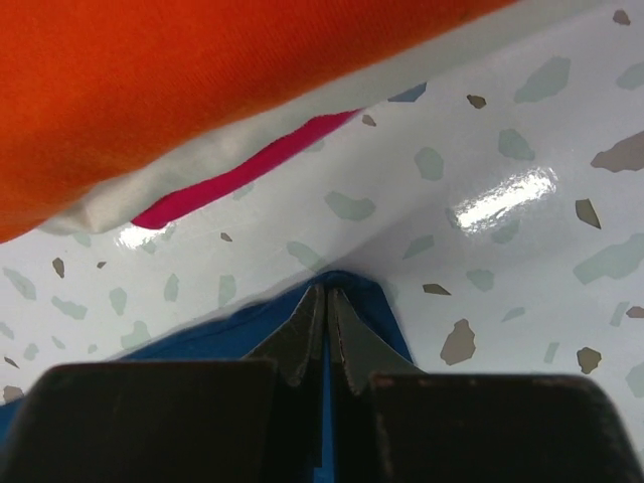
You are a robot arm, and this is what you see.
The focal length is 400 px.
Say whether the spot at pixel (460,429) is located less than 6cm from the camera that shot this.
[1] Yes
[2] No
1
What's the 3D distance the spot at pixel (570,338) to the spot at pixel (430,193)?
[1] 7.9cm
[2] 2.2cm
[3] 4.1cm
1
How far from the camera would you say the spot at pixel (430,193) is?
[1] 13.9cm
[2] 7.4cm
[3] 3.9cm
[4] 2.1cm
1
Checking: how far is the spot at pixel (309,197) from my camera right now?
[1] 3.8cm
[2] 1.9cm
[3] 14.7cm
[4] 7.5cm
3
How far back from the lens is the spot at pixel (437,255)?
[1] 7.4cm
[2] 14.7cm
2
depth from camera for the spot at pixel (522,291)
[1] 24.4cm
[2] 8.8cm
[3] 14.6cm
3
